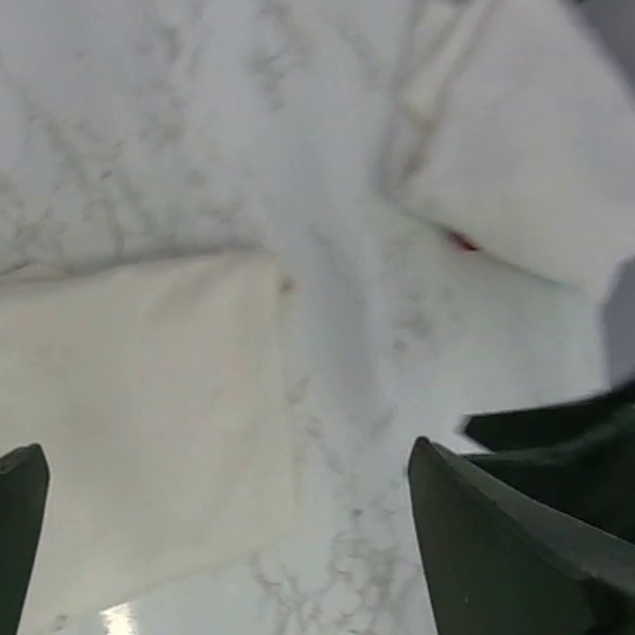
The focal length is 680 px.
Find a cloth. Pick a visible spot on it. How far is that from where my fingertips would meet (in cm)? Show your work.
Where the fingertips would meet: pixel (224, 449), depth ~ 14.9 cm
Cloth: pixel (139, 370), depth ~ 46.8 cm
Ahead = object depth - fingertip depth = 46.8 - 14.9 = 31.9 cm
Right of the fingertips ~ -6.2 cm
Down from the fingertips ~ -1.4 cm
Total distance = sqrt(ahead**2 + right**2 + down**2) = sqrt(31.9**2 + (-6.2)**2 + (-1.4)**2) = 32.5 cm
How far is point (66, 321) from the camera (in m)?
0.43
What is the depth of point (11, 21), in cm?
43.8
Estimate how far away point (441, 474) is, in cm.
12.4
